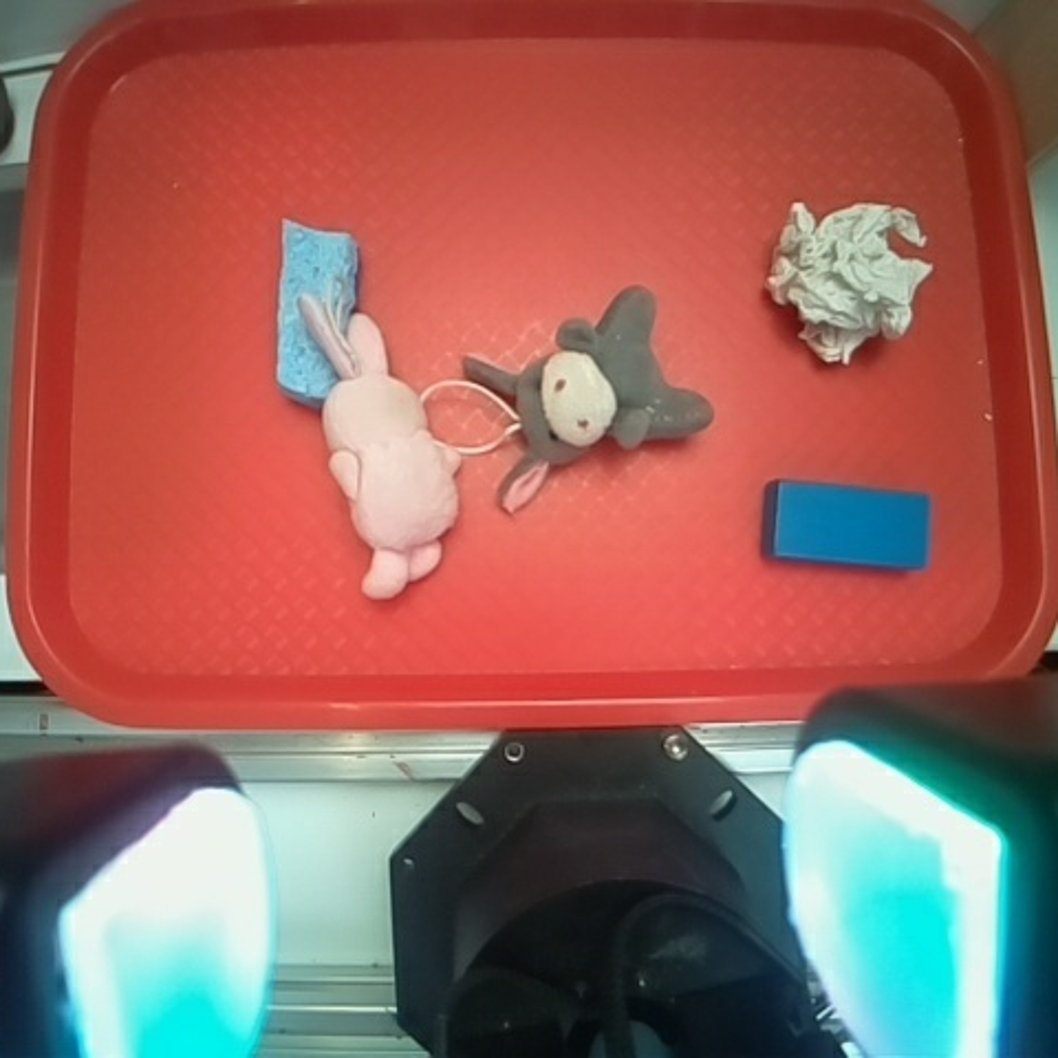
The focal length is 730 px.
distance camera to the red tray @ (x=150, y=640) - 28.3 centimeters.
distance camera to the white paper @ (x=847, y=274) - 25.9 centimeters.
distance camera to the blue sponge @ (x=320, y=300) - 26.8 centimeters.
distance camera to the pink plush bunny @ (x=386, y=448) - 25.4 centimeters.
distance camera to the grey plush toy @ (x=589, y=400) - 25.4 centimeters.
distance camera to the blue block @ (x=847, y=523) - 27.9 centimeters.
